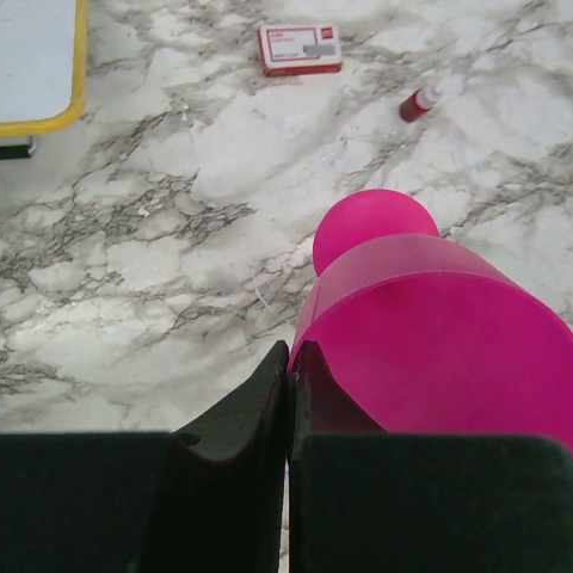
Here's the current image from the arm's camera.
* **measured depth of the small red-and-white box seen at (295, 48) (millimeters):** 395
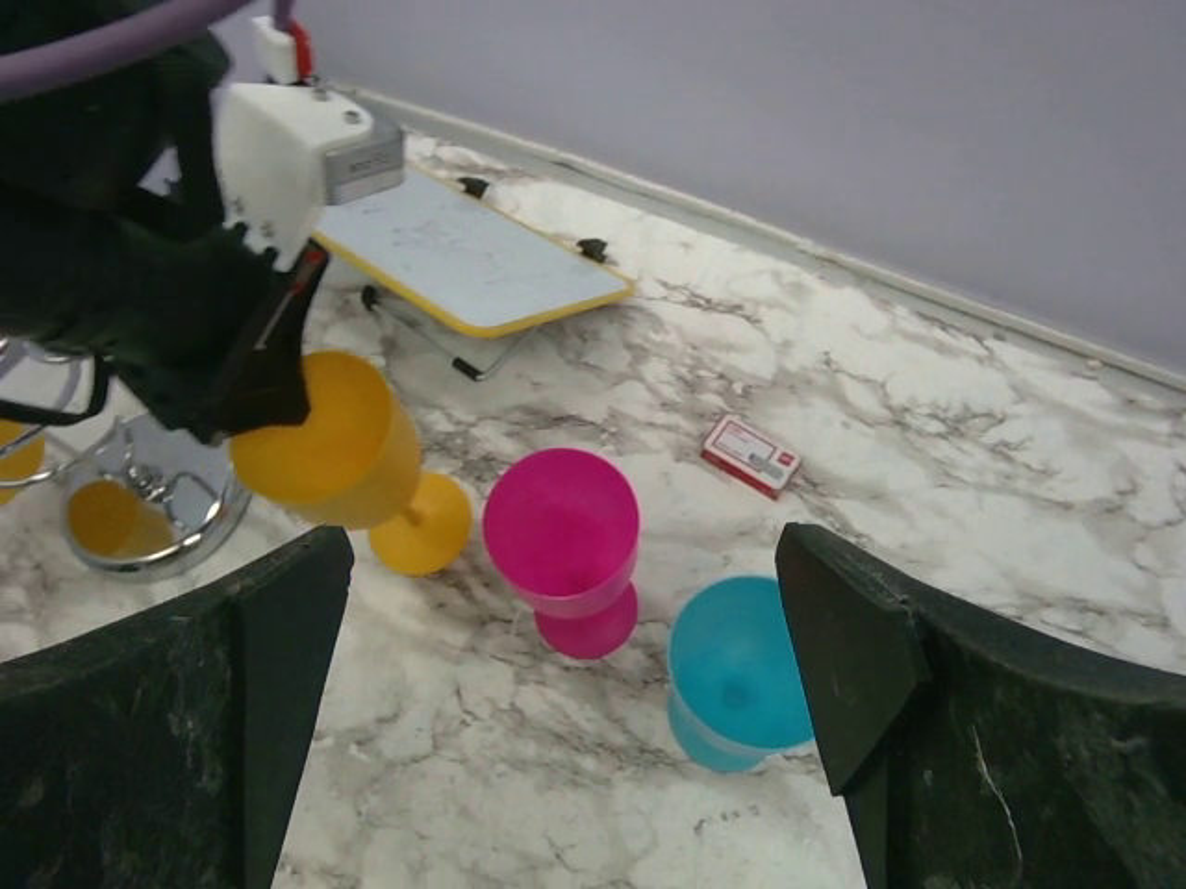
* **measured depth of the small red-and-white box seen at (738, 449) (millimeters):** 562
